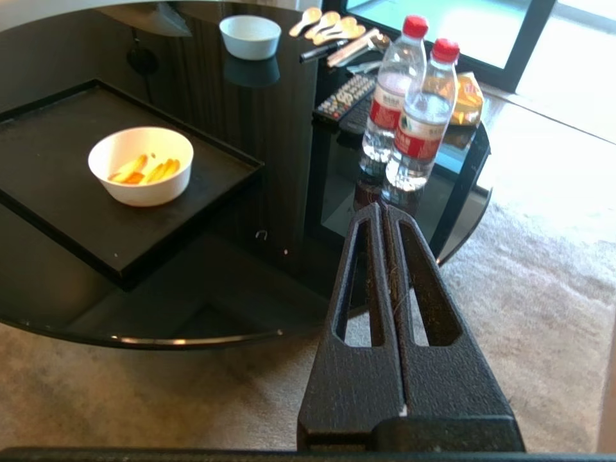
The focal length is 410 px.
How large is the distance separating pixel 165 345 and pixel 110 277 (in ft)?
0.350

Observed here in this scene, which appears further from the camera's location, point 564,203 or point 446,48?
point 564,203

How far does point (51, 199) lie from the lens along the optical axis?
1.770ft

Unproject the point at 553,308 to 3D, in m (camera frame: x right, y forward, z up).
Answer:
(0.635, 1.001, -0.202)

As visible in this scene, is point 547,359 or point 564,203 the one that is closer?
point 547,359

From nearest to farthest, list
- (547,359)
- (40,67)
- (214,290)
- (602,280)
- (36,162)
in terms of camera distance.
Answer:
(214,290) → (36,162) → (40,67) → (547,359) → (602,280)

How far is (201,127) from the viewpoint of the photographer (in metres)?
0.679

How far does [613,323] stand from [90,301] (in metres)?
1.157

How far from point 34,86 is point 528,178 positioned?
54.62 inches

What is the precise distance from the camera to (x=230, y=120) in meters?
0.699

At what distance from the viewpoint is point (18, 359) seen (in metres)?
0.859

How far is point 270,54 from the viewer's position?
866 mm

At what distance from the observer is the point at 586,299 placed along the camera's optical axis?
40.42 inches

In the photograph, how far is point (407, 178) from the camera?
58.0 centimetres

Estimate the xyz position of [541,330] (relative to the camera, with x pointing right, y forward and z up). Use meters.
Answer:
(0.575, 0.958, -0.245)

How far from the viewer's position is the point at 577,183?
1.370 meters

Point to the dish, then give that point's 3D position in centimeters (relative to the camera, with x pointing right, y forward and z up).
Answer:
(141, 165), at (-22.6, 59.3, 9.0)

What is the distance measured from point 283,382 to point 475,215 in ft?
1.689
